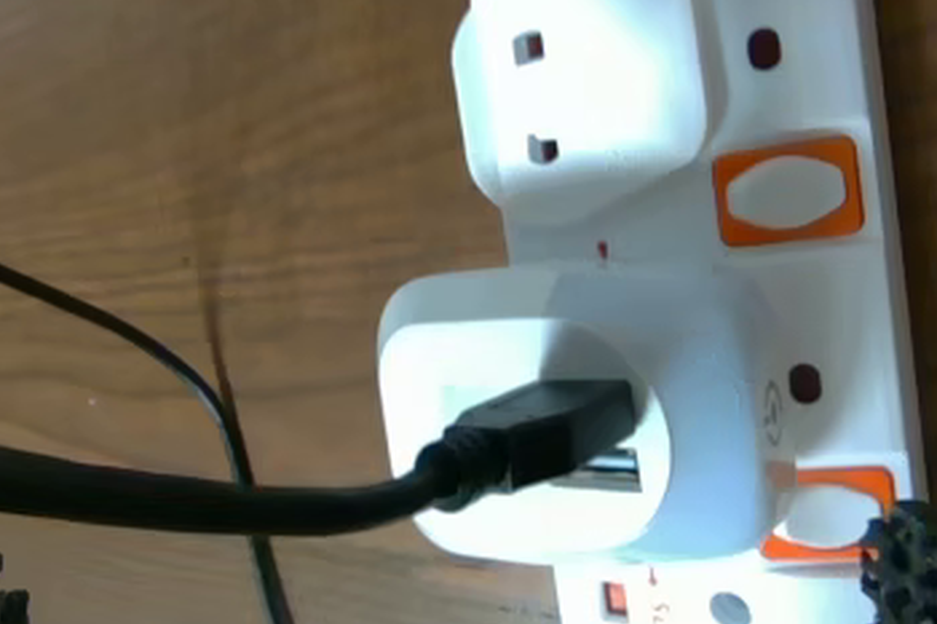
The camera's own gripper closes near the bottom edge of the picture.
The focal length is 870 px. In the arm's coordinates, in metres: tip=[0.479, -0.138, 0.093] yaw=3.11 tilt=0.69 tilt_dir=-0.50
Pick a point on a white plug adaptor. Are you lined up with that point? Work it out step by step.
White plug adaptor: at (493, 330)
Where the gripper would land, going straight down: (580, 487)
Offset right in the image ≈ -0.016 m
Offset up in the image ≈ 0.023 m
Image right, in the arm's axes = (cos(yaw), sin(yaw)) = (cos(3.11), sin(3.11)) = (-1.000, 0.032)
Image up, in the arm's axes = (-sin(yaw), cos(yaw)) = (-0.032, -1.000)
Move = offset right × image right + offset up × image up = -0.016 × (-1.000, 0.032) + 0.023 × (-0.032, -1.000) = (0.015, -0.024) m
Goal = tip + move = (0.479, -0.138) + (0.015, -0.024) = (0.494, -0.162) m
Length of the move = √(0.015² + (-0.024)²) = 0.028 m
Lined up (within 0.02 m)? 0.028 ≥ 0.02, so no
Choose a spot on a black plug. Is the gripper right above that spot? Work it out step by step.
Black plug: at (528, 435)
Where the gripper would land, going straight down: (580, 487)
Offset right in the image ≈ 0.005 m (measured in the arm's xy plane; from this camera angle, the point appears left of the landing spot)
Offset up in the image ≈ 0.015 m
Image right, in the arm's axes = (cos(yaw), sin(yaw)) = (cos(3.11), sin(3.11)) = (-1.000, 0.032)
Image up, in the arm's axes = (-sin(yaw), cos(yaw)) = (-0.032, -1.000)
Move = offset right × image right + offset up × image up = 0.005 × (-1.000, 0.032) + 0.015 × (-0.032, -1.000) = (-0.005, -0.015) m
Goal = tip + move = (0.479, -0.138) + (-0.005, -0.015) = (0.474, -0.153) m
Length of the move = √((-0.005)² + (-0.015)²) = 0.016 m
Lined up (within 0.02 m)? 0.016 < 0.02, so yes
